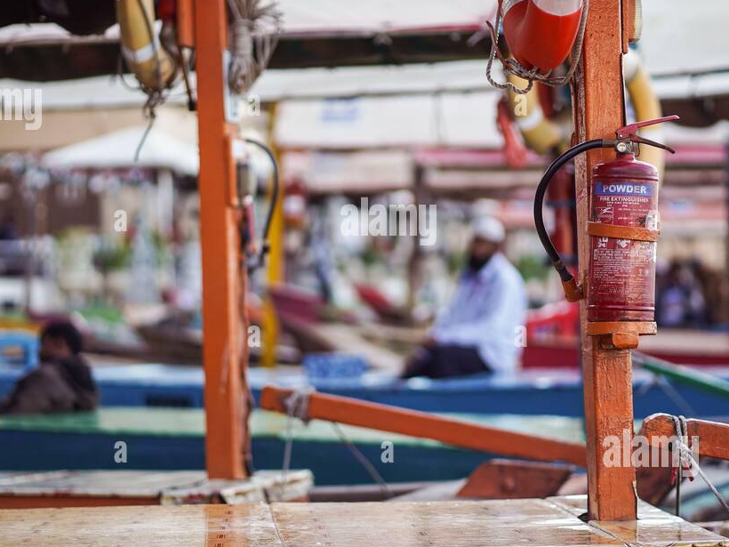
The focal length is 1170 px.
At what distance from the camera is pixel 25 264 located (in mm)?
19148

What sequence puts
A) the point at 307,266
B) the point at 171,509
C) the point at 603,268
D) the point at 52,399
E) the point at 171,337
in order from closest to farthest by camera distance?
the point at 603,268 → the point at 171,509 → the point at 52,399 → the point at 171,337 → the point at 307,266

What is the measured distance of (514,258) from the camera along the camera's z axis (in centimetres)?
3622

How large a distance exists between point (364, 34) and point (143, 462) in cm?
285

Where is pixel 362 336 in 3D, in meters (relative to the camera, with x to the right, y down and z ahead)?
(-0.03, 0.96, 17.86)

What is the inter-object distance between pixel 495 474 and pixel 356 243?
33.3 metres

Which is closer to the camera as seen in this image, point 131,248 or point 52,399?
point 52,399

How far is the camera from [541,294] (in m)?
29.0

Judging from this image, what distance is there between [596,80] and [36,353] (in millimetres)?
7946

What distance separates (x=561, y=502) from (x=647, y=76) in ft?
13.3

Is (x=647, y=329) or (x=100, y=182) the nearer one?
(x=647, y=329)

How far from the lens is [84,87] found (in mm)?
10720

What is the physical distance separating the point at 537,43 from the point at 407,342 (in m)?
14.8

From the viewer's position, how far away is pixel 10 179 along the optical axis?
27454 millimetres

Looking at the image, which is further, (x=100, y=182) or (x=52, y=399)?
(x=100, y=182)

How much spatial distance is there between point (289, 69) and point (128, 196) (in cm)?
2699

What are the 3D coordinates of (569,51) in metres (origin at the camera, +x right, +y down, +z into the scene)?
(0.56, -0.61, 3.21)

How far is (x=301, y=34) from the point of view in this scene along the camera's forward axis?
7.03 m

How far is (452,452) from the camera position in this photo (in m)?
6.90

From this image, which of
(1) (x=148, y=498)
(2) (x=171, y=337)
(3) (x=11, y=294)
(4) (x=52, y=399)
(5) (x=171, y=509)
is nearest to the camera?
(5) (x=171, y=509)

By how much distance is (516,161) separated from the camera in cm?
823

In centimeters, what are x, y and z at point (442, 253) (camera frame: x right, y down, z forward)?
(238, -60, 3583)

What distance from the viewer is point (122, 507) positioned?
3.85 meters
